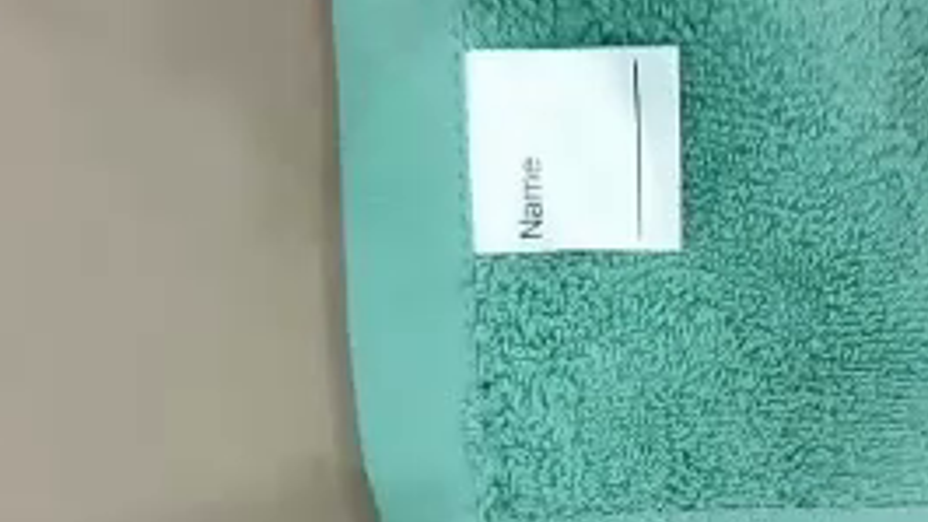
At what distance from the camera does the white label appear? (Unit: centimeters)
18.6 cm from the camera.
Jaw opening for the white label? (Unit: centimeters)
Probably around 3.2 cm.
